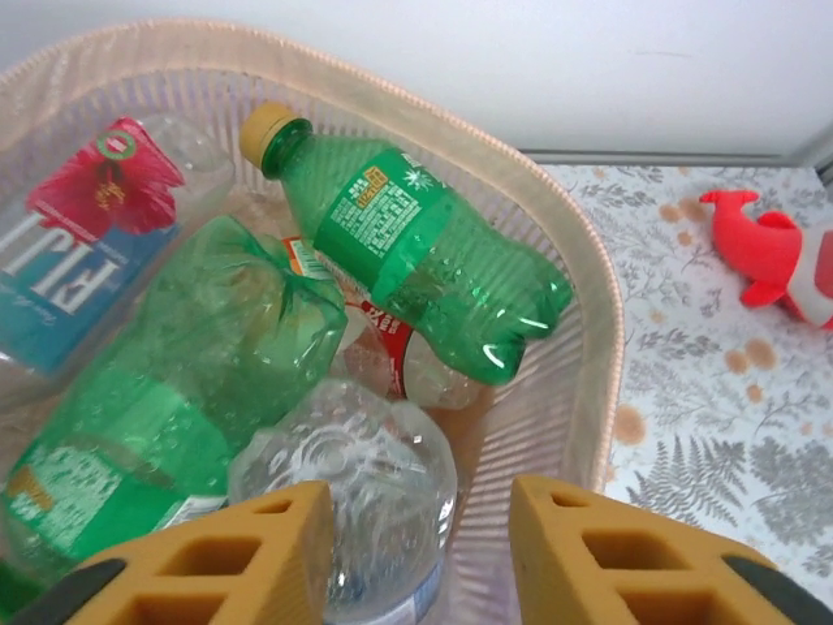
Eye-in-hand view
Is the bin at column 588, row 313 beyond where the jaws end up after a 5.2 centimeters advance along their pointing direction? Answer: yep
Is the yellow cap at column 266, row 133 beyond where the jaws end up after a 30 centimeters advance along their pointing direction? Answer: nope
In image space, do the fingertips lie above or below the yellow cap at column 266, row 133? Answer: below
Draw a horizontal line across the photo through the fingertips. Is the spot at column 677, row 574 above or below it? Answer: below
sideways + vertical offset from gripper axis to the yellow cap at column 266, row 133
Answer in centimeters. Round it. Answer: 7 centimeters to the left; 5 centimeters up
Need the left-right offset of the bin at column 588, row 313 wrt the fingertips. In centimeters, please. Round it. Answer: 7 centimeters to the right
